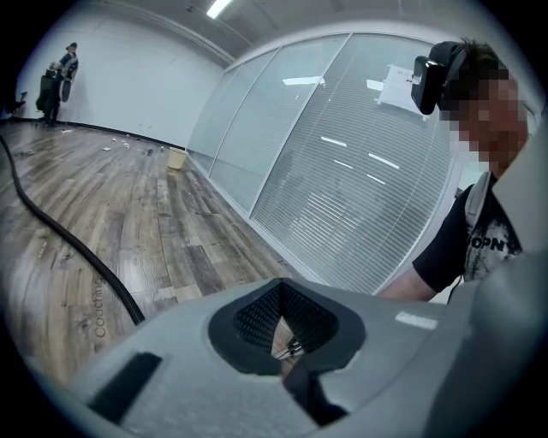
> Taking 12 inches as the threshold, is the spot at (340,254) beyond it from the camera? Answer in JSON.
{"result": true}
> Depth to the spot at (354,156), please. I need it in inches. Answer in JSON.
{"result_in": 26.1}
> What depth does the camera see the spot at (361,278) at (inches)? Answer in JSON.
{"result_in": 24.8}
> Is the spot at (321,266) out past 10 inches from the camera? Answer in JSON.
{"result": true}
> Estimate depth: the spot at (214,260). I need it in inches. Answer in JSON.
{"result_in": 22.8}
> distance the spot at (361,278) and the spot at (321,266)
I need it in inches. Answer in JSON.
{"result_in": 9.9}
